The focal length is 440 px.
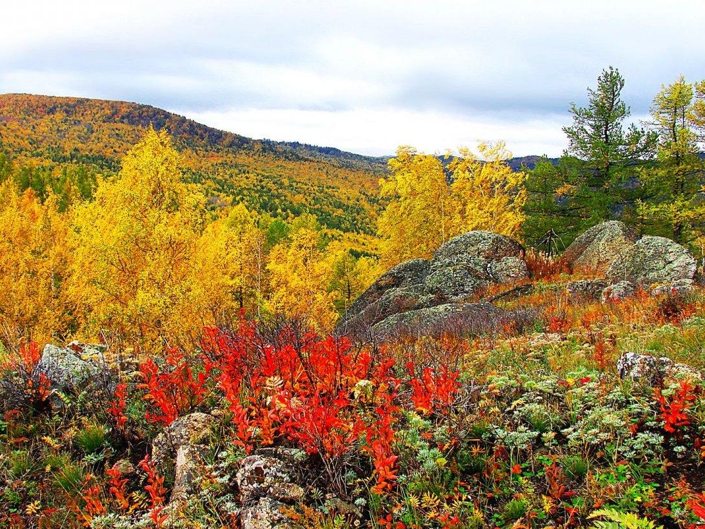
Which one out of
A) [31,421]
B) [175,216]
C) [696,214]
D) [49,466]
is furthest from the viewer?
[696,214]

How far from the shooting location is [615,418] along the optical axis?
296 cm

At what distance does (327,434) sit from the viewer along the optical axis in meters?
3.16

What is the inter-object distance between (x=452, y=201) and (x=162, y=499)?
88.0 feet

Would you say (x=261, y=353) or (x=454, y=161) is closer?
(x=261, y=353)

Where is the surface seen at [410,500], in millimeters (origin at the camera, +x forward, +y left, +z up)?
(2719, -355, -1436)

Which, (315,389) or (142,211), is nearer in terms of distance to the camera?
(315,389)

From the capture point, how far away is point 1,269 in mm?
20453

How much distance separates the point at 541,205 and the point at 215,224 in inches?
1071

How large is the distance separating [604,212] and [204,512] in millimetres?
27054

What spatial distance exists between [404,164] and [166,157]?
18393 mm

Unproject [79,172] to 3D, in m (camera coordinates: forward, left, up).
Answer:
(56.03, 34.36, 11.57)

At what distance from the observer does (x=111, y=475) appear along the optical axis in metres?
3.34

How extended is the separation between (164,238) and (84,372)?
903 cm

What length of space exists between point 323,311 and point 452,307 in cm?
1363

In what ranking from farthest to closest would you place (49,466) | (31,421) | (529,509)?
1. (31,421)
2. (49,466)
3. (529,509)

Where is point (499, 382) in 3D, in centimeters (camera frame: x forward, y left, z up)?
(381, -126, -101)

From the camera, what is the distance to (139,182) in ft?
44.2

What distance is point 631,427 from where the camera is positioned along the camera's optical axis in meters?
3.06

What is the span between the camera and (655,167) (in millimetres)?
25372

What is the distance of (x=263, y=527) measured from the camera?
8.86ft

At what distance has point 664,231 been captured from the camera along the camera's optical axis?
26.1 metres

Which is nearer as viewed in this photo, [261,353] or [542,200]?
[261,353]
